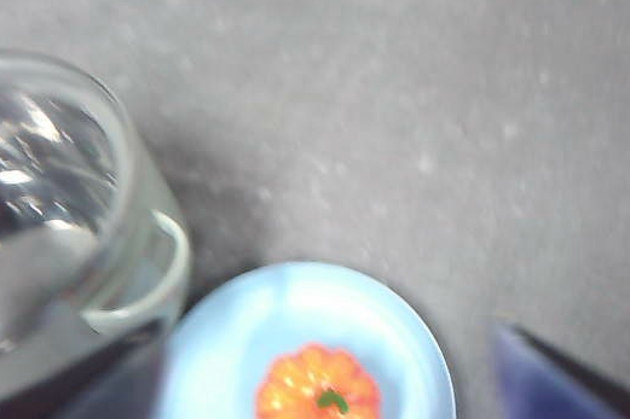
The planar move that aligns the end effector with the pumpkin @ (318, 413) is 1 cm to the left and 14 cm down.
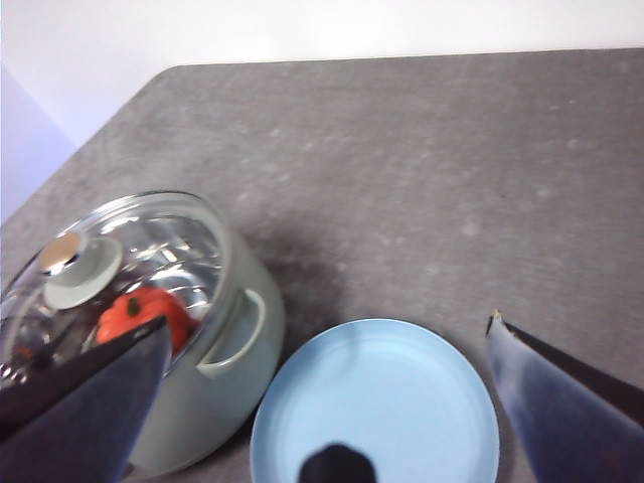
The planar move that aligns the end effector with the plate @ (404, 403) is 6 cm to the right and 20 cm down.
